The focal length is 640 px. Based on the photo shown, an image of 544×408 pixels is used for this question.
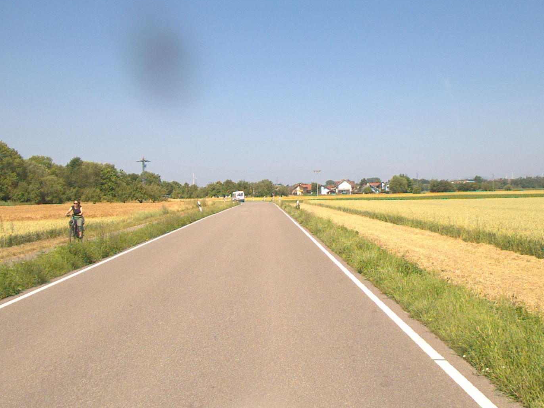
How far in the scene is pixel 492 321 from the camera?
624 centimetres

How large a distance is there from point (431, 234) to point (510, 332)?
2396cm

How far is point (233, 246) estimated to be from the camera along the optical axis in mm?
18342

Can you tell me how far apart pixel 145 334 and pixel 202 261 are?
24.0ft

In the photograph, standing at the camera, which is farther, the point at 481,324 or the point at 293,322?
the point at 293,322

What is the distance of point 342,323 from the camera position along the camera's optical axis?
7568 millimetres

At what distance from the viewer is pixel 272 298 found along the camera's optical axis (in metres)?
9.30

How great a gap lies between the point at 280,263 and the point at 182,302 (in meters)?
5.20

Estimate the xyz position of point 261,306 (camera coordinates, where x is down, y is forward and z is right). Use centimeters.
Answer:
(131, 864, -15)

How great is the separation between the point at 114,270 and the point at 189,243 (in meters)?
6.42

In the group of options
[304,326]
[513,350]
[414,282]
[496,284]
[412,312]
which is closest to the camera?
[513,350]

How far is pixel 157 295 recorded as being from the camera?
9.70 meters

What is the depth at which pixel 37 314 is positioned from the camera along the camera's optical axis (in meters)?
8.60

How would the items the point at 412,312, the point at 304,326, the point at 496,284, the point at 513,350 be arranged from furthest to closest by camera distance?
the point at 496,284
the point at 412,312
the point at 304,326
the point at 513,350

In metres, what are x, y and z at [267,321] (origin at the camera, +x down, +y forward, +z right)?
(1.33, 7.65, -0.05)

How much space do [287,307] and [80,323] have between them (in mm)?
2624

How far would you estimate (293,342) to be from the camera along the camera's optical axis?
663cm

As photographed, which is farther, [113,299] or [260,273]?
[260,273]

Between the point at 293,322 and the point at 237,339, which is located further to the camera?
the point at 293,322

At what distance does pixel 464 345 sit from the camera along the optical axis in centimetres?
636

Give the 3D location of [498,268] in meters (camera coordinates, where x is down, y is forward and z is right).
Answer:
(1.50, 15.60, 5.50)

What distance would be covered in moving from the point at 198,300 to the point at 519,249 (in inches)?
573

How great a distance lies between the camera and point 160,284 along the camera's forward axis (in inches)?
431
